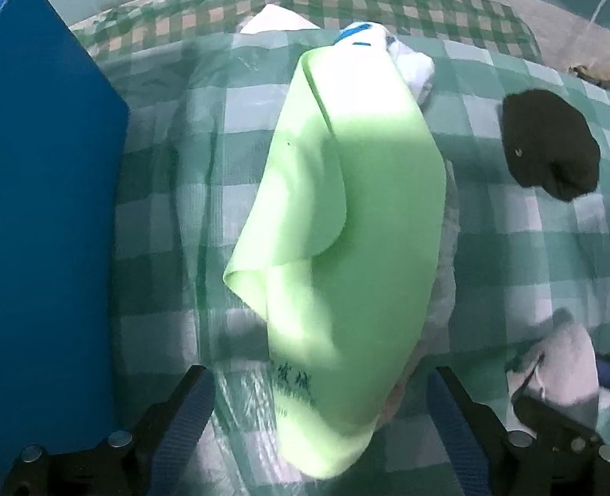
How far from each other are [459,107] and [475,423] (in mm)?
173

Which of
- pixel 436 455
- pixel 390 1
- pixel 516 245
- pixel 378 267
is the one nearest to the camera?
pixel 378 267

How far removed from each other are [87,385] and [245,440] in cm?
7.9

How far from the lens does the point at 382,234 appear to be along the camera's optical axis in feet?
0.372

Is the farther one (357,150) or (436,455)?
(436,455)

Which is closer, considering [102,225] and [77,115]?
[77,115]

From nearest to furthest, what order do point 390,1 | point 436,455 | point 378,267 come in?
point 378,267
point 436,455
point 390,1

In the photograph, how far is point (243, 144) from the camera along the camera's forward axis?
0.168m

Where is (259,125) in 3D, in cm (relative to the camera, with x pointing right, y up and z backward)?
(-2.4, 6.4, -17.0)

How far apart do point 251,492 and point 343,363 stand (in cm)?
9.2

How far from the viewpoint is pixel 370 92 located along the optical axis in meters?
0.120

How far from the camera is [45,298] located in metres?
0.098

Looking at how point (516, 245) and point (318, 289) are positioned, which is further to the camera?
point (516, 245)

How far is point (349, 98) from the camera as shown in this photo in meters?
0.121

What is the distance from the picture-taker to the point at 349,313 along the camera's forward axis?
0.115 meters

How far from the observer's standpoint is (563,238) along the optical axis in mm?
163

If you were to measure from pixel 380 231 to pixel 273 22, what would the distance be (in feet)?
2.081

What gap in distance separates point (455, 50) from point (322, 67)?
0.127 m

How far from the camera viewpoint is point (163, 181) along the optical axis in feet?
0.536

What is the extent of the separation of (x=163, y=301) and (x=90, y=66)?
123 millimetres

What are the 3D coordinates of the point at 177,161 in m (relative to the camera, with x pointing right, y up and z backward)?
(-0.066, 0.046, -0.165)

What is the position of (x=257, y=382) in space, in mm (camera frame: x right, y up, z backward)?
(-22, -61, -147)

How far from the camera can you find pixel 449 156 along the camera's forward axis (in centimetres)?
16.9
